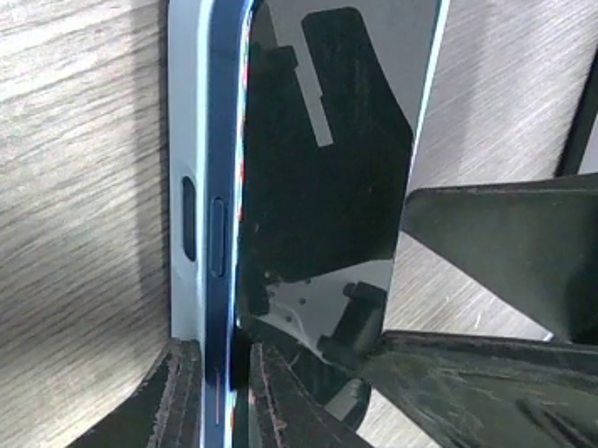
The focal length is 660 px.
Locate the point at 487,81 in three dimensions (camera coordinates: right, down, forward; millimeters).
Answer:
(64, -48, 237)

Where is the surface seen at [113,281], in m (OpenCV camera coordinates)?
(-0.038, 0.012, 0.133)

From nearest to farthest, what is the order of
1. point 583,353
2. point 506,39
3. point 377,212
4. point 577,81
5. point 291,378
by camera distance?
point 291,378, point 583,353, point 377,212, point 506,39, point 577,81

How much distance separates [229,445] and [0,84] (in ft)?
0.321

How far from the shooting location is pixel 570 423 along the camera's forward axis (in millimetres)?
143

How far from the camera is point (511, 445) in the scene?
151 millimetres

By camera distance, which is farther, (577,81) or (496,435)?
(577,81)

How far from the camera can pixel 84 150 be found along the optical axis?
0.383 feet

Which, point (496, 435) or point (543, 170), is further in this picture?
point (543, 170)

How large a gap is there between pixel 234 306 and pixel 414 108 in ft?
0.210

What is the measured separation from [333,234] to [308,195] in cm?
1.6

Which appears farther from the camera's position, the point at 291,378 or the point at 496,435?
the point at 496,435

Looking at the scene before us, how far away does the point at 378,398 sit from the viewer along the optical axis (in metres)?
0.270

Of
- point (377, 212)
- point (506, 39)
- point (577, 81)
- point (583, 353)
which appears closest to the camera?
point (583, 353)

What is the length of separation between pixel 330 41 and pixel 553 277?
0.125 metres

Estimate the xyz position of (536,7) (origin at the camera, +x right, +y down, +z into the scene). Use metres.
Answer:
(0.083, -0.076, 0.245)

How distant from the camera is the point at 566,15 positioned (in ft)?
0.889

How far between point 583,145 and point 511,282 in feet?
0.446

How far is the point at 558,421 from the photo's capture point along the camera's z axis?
0.144m

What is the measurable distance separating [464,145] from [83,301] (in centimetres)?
15.8

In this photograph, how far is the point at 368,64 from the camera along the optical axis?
14.1 cm

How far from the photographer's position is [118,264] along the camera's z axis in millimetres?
133

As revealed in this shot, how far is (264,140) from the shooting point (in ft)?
0.412
